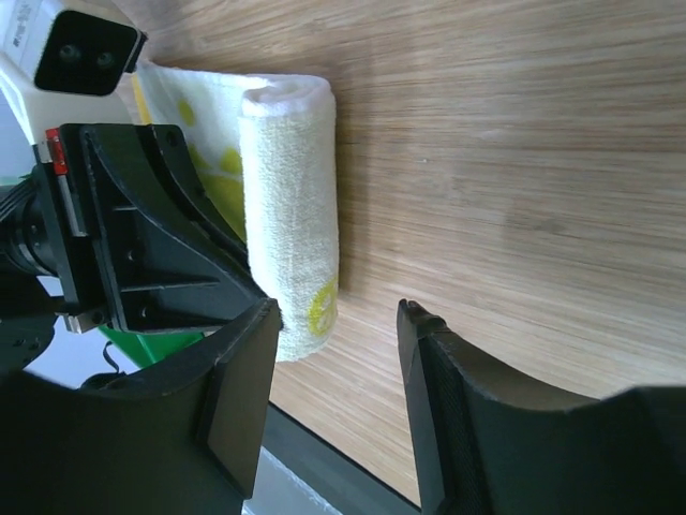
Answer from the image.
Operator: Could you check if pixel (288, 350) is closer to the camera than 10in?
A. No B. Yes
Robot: B. Yes
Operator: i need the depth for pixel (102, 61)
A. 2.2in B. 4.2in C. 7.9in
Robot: C. 7.9in
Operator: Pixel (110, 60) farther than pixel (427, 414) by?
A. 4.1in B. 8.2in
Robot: A. 4.1in
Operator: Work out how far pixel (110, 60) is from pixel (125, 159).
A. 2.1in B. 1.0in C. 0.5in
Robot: A. 2.1in
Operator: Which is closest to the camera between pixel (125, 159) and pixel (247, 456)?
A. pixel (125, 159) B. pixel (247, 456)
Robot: B. pixel (247, 456)
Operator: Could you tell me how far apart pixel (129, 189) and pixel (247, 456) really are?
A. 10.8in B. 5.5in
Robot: B. 5.5in
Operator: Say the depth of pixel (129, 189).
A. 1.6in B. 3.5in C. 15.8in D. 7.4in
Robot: D. 7.4in
